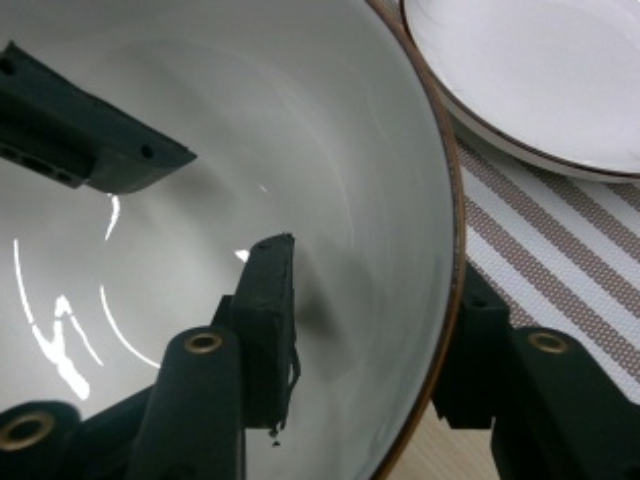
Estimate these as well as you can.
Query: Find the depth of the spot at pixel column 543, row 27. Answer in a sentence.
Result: It's 24.6 centimeters away.
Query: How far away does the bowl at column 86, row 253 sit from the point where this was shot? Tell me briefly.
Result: Around 17.4 centimeters.
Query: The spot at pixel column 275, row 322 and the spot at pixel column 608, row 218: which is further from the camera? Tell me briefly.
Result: Probably the spot at pixel column 608, row 218.
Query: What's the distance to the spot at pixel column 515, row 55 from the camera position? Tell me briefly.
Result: 23.7 centimeters.
